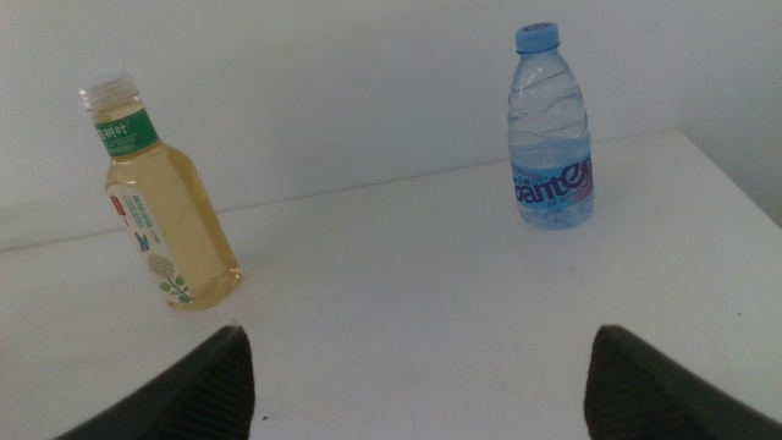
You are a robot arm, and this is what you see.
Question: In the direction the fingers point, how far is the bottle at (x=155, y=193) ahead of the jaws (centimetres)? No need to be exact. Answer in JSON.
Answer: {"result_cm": 32}

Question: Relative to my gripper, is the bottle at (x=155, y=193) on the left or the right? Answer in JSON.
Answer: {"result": "left"}

